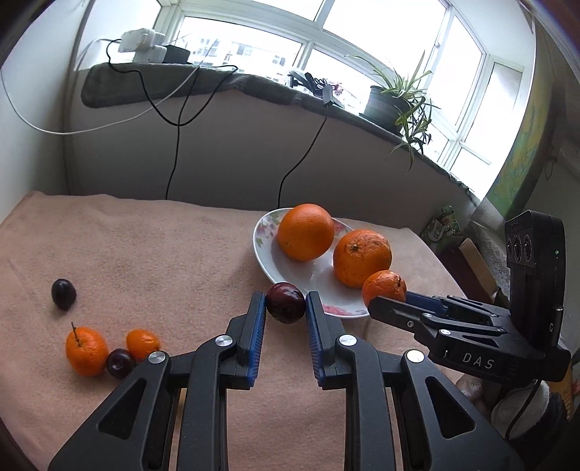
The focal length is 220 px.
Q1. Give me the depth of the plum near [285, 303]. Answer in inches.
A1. 4.4 in.

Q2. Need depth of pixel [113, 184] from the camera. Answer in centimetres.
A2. 34.5 cm.

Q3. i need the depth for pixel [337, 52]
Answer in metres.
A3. 0.861 m.

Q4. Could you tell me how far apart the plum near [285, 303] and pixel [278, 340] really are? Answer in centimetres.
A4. 9.5 cm.

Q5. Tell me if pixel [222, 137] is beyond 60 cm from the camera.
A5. No.

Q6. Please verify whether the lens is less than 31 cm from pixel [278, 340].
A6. Yes.

